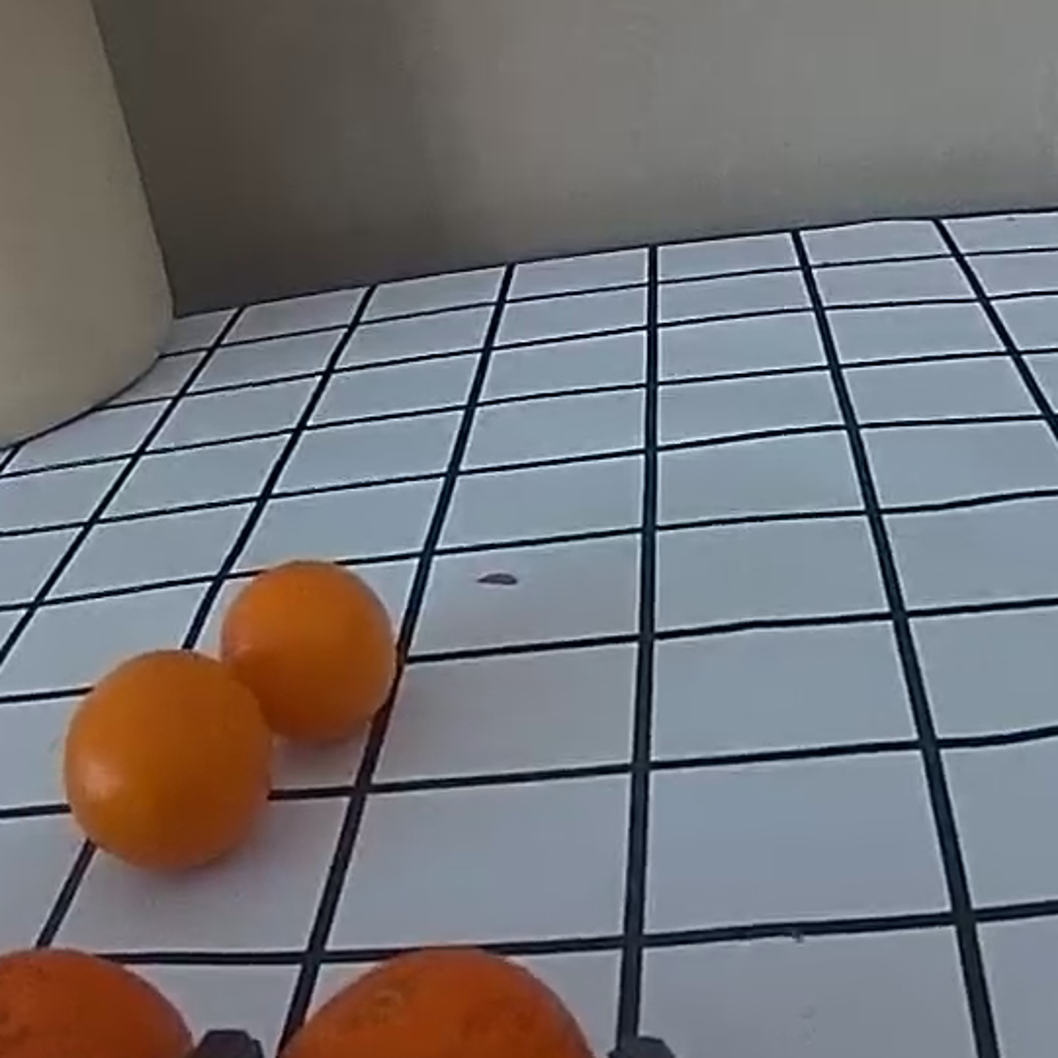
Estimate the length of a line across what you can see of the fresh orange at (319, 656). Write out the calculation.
Real span ≈ 3.2 cm
Endpoints: (260, 574), (368, 723)
Span in pixels = sqrt((368 - 260)^2 + (723 - 574)^2) = 184 px
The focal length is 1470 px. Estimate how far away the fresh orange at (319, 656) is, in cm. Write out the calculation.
Depth = focal length * real span / span in pixels = 1470 * 3.2 / 184 = 25.6 cm
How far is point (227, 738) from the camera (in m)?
0.23
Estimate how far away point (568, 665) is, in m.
0.27
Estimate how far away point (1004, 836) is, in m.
0.21
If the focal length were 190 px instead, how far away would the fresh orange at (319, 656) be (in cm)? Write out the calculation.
Depth = focal length * real span / span in pixels = 190 * 3.2 / 184 = 3.3 cm
